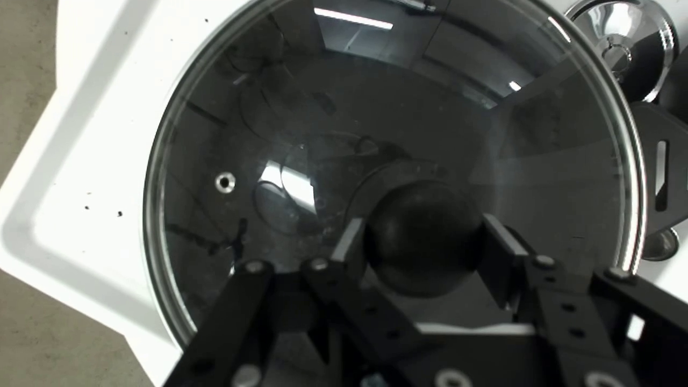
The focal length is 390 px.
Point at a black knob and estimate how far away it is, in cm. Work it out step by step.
Position in the image: (425, 236)
Edges: (424, 180), (424, 298)
Size in the image = 298 - 180 = 118 px
Physical size ≈ 4.8 cm
Depth = focal length * physical size / size in the image = 390 * 4.8 / 118 = 15.9 cm
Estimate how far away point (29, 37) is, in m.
1.009
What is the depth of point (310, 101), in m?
0.207
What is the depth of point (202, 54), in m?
0.190
